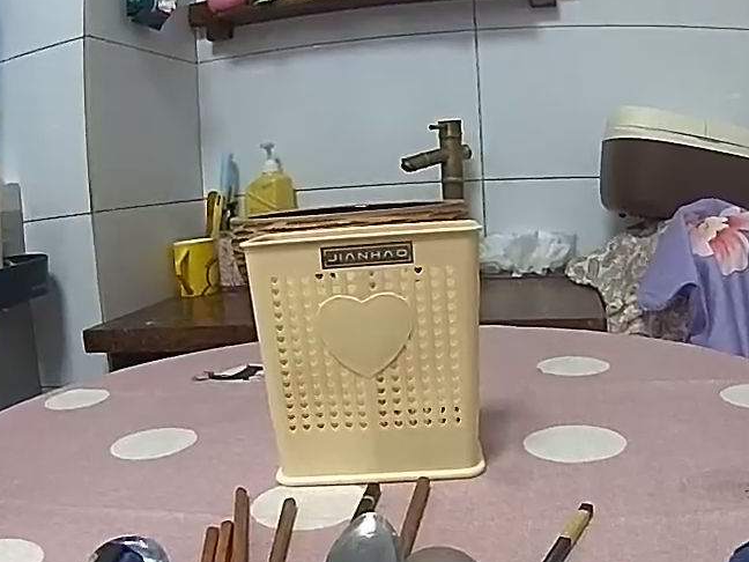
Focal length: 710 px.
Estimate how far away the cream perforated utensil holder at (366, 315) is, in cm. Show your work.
Actual size ≈ 13.0 cm
Edges: (263, 356), (477, 349)
Apparent size = √((477 − 263)² + (356 − 349)²) = 214 px
Depth = focal length × actual size ÷ apparent size = 710 × 13.0 ÷ 214 = 43.1 cm
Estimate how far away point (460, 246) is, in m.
0.409
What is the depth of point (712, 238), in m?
0.869
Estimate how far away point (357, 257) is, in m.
0.408
